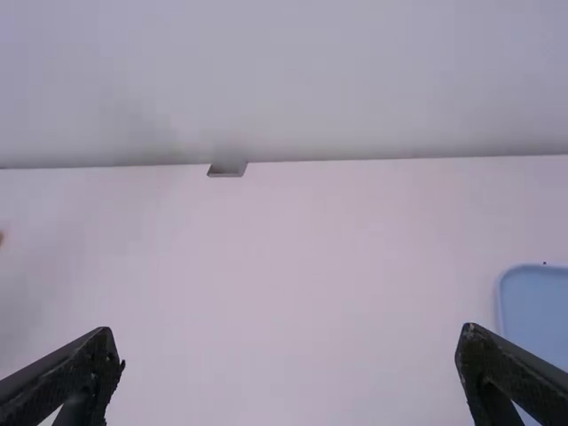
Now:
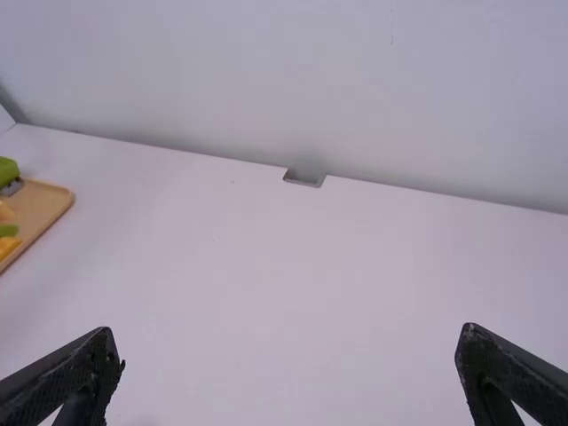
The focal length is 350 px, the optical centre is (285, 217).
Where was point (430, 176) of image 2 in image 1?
[341, 144]
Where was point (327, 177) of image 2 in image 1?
[249, 164]
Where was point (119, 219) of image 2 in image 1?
[49, 247]
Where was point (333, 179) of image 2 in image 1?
[255, 166]
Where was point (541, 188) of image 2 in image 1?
[438, 136]
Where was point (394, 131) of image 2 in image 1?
[296, 109]
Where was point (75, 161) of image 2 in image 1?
out of view
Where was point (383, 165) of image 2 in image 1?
[297, 143]
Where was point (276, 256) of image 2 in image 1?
[205, 250]
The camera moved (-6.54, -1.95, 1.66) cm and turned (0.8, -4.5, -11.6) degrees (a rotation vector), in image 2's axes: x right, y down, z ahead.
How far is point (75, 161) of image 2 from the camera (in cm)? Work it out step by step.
Same point in image 1: out of view, so can't triangulate
Estimated depth ≈ 67.5 cm
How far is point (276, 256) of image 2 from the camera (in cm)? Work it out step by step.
Same point in image 1: (205, 250)
Lens distortion: small
With the camera's turn undone = (205, 250) rotated by (-0.8, 4.5, 11.6) degrees = (228, 241)
Disparity in x = 228 - 276 = -48 px
Pixels from centre = 228 - 285 = -57 px
Depth = (focal length * move right - pixels from centre * move ahead) / disparity = (350 * (-6.54) - (-57) * 1.66) / (-48) = (-2289 - (-94.62)) / (-48) = -2194.38 / (-48) = 45.7 cm
